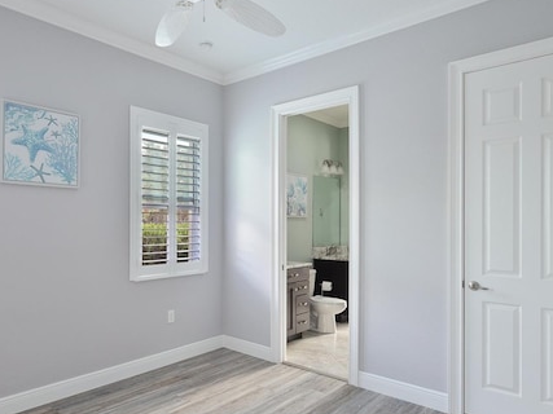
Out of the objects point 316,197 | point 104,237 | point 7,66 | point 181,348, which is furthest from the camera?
point 316,197

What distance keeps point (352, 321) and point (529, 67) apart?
213 cm

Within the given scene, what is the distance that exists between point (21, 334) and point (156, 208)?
1.49 meters

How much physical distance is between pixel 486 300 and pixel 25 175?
10.7 ft

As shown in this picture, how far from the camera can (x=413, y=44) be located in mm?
3363

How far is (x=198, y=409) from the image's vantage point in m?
2.96

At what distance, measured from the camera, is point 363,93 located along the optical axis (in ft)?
11.8

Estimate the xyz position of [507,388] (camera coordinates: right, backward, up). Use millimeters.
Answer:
(1480, -2922, -1189)

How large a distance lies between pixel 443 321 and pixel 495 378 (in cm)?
46

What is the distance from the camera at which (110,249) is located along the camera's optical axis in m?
3.35

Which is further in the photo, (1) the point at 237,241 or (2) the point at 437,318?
(1) the point at 237,241

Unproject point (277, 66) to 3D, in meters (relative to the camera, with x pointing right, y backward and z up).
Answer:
(-0.01, -4.09, 1.32)

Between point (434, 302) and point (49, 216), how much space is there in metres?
2.88

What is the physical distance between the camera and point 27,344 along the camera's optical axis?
278 centimetres

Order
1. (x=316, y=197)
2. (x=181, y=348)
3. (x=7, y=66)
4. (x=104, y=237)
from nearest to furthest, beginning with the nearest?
(x=7, y=66), (x=104, y=237), (x=181, y=348), (x=316, y=197)

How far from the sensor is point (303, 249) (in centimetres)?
584

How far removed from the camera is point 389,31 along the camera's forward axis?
11.4 feet

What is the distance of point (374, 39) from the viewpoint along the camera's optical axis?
11.6 ft

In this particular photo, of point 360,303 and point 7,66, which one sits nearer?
point 7,66

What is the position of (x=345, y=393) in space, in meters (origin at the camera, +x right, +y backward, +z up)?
(0.53, -3.37, -1.47)

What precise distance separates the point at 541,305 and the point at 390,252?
990 millimetres

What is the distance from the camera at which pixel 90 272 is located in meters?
3.19
